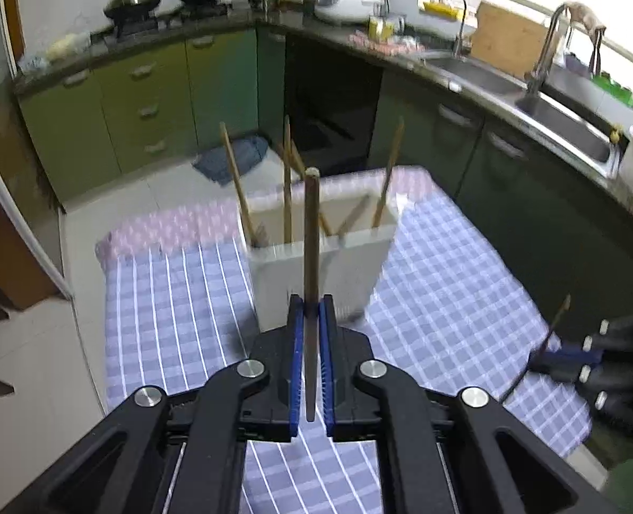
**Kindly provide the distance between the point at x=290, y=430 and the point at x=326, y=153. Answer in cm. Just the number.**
150.7

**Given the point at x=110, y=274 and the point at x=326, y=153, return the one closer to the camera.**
point at x=110, y=274

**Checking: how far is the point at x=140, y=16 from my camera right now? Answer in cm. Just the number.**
114.2

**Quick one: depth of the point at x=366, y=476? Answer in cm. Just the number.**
28.5

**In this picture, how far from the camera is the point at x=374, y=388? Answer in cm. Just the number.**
7.8

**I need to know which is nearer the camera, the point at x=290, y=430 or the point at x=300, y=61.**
point at x=290, y=430

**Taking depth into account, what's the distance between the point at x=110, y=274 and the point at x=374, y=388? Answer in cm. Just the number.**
46.6

